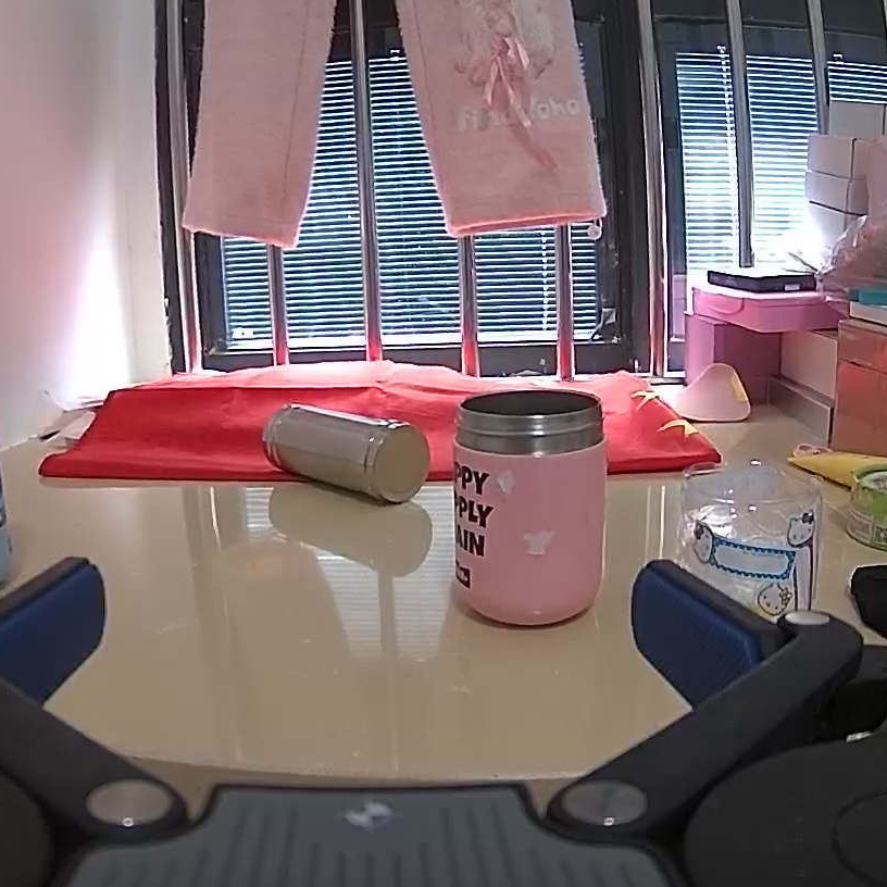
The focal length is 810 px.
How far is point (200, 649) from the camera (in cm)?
40.7
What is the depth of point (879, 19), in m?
0.962
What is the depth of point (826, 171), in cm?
90.9
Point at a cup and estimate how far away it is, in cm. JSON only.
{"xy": [528, 451], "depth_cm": 39.2}
